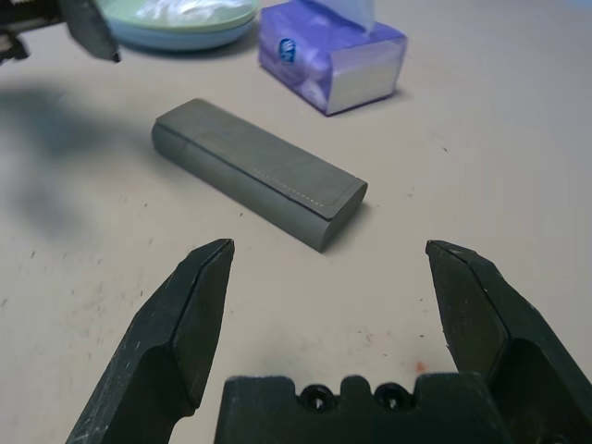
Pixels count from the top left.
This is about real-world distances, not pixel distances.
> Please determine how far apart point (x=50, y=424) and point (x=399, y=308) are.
172 millimetres
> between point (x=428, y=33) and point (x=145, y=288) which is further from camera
point (x=428, y=33)
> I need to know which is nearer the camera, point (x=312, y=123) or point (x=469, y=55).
point (x=312, y=123)
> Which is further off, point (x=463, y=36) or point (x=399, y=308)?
point (x=463, y=36)
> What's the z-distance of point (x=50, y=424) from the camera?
144 millimetres
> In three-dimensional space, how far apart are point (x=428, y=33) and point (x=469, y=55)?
81 millimetres
